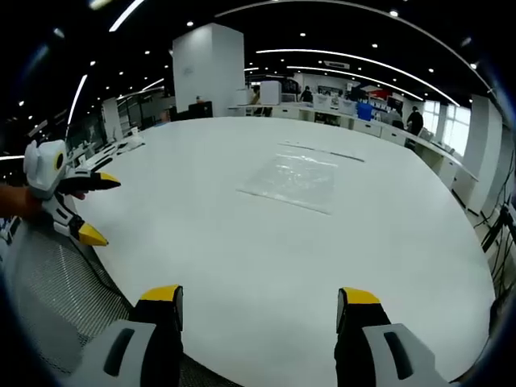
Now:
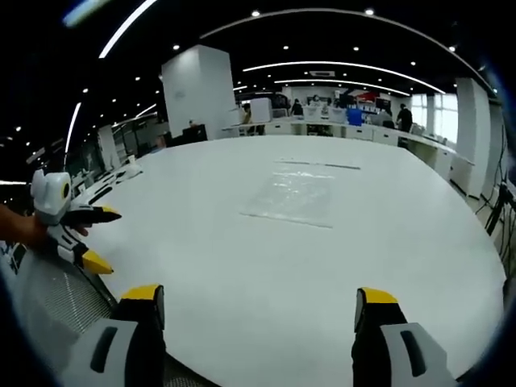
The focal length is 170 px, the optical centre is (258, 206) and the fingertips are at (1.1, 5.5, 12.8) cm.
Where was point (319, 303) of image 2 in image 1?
[312, 291]
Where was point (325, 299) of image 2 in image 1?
[318, 288]
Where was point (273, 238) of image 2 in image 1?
[272, 218]
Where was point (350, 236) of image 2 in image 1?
[349, 226]
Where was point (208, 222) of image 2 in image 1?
[207, 197]
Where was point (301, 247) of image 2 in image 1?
[299, 231]
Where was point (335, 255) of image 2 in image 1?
[333, 243]
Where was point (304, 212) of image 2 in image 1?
[305, 196]
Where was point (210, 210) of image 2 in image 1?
[210, 185]
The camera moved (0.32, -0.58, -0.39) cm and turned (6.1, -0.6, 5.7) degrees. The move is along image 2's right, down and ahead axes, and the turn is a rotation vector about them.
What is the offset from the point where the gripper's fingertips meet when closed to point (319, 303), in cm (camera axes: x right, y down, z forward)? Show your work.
Same point in image 1: (312, 291)
Lens distortion: too large to triangulate
Estimated depth ≈ 15.6 cm
Right of the camera ≈ 6.6 cm
Down from the camera ≈ 10.6 cm
Offset = (right, down, depth) - fingertips = (6.6, 10.6, 15.6) - (1.1, 5.5, 12.8) = (5.5, 5.1, 2.8) cm
Between the fingers? no
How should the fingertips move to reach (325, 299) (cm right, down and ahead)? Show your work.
Same point in image 1: (318, 288)
Lens distortion: too large to triangulate
Estimated depth ≈ 15.8 cm
Right of the camera ≈ 7.4 cm
Down from the camera ≈ 10.3 cm
Offset = (right, down, depth) - fingertips = (7.4, 10.3, 15.8) - (1.1, 5.5, 12.8) = (6.3, 4.8, 3.0) cm
Between the fingers? no
